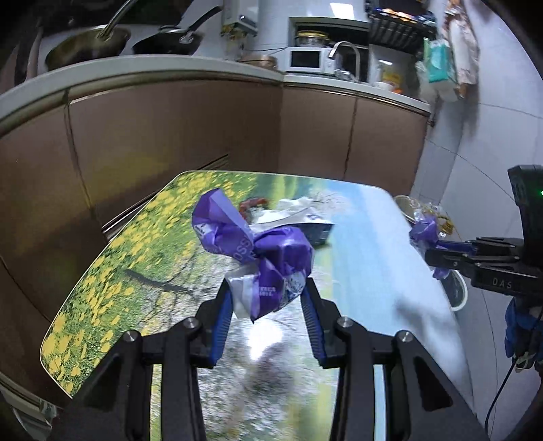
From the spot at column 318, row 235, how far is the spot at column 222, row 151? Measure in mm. 612 mm
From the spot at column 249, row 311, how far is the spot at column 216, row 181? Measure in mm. 449 mm
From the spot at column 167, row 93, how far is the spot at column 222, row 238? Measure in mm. 542 mm
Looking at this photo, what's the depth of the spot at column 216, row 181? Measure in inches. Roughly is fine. 20 in
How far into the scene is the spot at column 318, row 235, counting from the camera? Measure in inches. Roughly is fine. 12 in
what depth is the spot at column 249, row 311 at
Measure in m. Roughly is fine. 0.11 m
